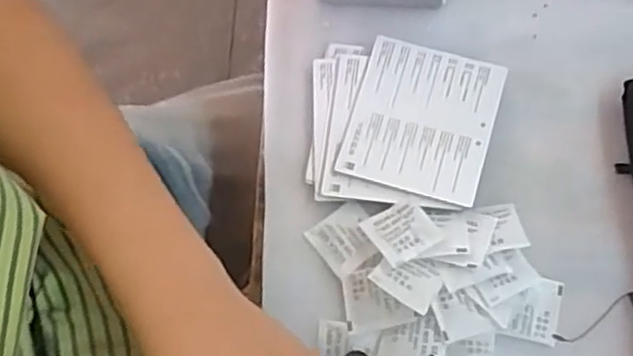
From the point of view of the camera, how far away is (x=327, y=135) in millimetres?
437

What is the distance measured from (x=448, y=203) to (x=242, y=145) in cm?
19.0

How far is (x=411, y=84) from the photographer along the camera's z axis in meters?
0.44

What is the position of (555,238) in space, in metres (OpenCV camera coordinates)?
(0.154, 0.039, 0.414)

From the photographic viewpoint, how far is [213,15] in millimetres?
1505

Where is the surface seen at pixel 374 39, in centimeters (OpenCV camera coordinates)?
(4.1, -9.4, 45.5)

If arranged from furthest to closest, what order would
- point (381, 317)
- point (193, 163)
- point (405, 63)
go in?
point (193, 163)
point (405, 63)
point (381, 317)

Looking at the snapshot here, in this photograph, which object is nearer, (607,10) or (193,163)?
(607,10)

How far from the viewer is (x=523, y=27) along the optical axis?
46.0cm

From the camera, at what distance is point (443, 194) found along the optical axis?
1.342 ft

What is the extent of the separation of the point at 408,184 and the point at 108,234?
0.18 m

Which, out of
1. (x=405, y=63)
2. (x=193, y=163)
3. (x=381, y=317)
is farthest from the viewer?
(x=193, y=163)

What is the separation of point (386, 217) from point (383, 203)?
0.01 m

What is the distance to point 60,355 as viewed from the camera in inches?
13.97

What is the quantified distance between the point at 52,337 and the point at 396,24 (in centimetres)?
29.2

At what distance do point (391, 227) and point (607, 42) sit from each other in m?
0.20

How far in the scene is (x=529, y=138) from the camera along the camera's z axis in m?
0.44

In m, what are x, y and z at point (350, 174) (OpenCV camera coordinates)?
(0.023, -0.002, 0.423)

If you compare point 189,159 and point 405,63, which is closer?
point 405,63

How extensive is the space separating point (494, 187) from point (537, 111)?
6.2 centimetres

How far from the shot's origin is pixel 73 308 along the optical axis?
0.36 metres

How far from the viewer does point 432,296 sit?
0.38 metres
